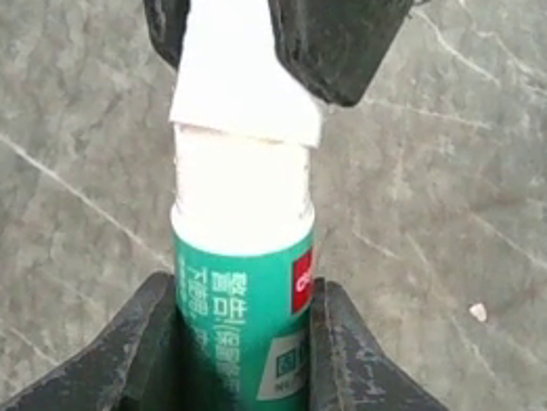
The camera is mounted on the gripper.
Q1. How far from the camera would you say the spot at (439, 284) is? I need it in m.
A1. 0.488 m

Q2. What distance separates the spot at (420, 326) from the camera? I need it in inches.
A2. 18.8 in

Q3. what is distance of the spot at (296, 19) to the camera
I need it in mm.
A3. 103 mm

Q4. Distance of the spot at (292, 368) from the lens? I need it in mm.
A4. 103 mm

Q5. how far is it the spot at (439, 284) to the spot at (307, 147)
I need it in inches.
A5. 15.2 in

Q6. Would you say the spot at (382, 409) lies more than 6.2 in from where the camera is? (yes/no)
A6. no

